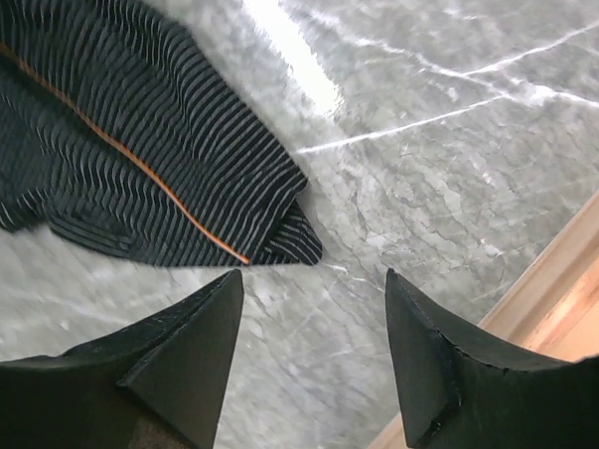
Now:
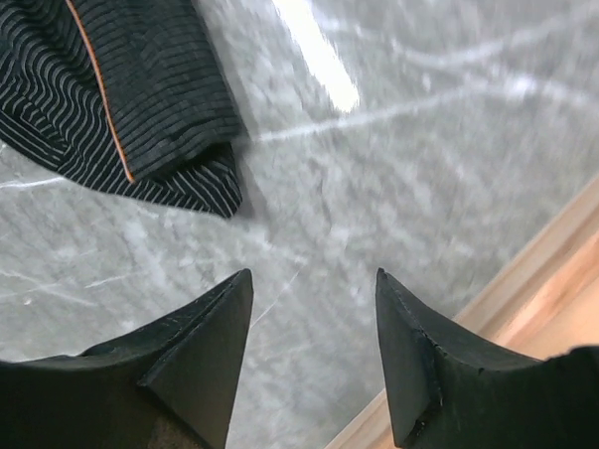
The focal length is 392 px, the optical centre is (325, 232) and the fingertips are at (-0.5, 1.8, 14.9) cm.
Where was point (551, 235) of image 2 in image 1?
[577, 232]
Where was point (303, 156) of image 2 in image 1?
[337, 168]
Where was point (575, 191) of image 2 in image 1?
[595, 188]
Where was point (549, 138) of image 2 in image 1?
[568, 141]
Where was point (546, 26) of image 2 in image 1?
[561, 38]
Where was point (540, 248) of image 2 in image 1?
[567, 245]
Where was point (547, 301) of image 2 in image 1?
[583, 295]
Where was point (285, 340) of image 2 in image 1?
[326, 346]
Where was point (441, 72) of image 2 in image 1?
[465, 83]
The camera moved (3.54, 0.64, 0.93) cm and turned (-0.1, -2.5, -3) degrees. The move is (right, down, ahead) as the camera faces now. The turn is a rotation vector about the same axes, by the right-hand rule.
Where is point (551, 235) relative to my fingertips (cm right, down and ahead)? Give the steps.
In image 1: (577, 232)
Lens distortion: small
Without the rotation = (577, 232) rotated by (0.1, 2.5, 3) degrees = (602, 245)
Disparity in x = 602 - 551 = 51 px
Pixels from centre = 602 - 325 = 277 px
Depth = (focal length · move right - pixels from centre · move ahead) / disparity = (392 · 3.54 - 277 · 0.93) / 51 = (1387.68 - 257.61) / 51 = 1130.07 / 51 = 22.2 cm
Right of the camera ≈ 13.0 cm
Down from the camera ≈ 0.2 cm
From the fingertips = (right, down, depth) - fingertips = (13.0, 0.2, 22.2) - (-0.5, 1.8, 14.9) = (13.5, -1.6, 7.3) cm
Would closing now pinch that exact spot? no
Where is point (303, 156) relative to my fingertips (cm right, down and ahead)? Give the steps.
In image 1: (337, 168)
Lens distortion: small
Without the rotation = (337, 168) rotated by (0.1, 2.5, 3) degrees = (358, 168)
Disparity in x = 358 - 303 = 55 px
Pixels from centre = 358 - 325 = 33 px
Depth = (focal length · move right - pixels from centre · move ahead) / disparity = (392 · 3.54 - 33 · 0.93) / 55 = (1387.68 - 30.69) / 55 = 1356.99 / 55 = 24.7 cm
Right of the camera = (x - centre x) · depth / focal length = (303 - 325) · 24.7 / 392 = -1.4 cm
Down from the camera = (y - centre y) · depth / focal length = (156 - 232) · 24.7 / 392 = -4.8 cm
From the fingertips = (right, down, depth) - fingertips = (-1.4, -4.8, 24.7) - (-0.5, 1.8, 14.9) = (-0.9, -6.6, 9.8) cm
Would closing now pinch that exact spot? no
